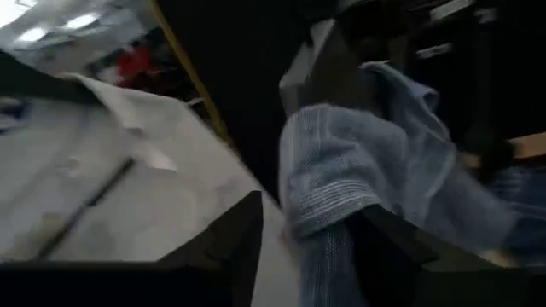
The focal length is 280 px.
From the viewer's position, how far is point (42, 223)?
0.20 m

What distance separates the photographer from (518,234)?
0.54 metres

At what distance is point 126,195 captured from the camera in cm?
25.7

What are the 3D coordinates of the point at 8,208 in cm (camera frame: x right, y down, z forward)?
(-18.6, 3.6, 19.0)

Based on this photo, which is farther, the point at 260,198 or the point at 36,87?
the point at 36,87

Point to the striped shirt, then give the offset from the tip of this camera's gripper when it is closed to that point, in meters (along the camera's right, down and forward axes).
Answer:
[328, 209], offset (0.007, -0.002, -0.021)

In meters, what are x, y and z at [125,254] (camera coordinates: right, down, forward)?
(-0.130, 0.085, 0.239)

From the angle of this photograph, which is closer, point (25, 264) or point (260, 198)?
point (25, 264)

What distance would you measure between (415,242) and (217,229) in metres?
0.05

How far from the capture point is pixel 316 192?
9.1 cm

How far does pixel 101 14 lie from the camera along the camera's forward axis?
3.05 metres

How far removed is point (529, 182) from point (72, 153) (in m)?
0.77

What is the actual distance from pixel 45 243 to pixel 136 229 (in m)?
0.07

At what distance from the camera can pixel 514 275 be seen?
1.46 inches

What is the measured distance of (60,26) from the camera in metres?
3.10

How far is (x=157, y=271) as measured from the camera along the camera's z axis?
0.112 feet
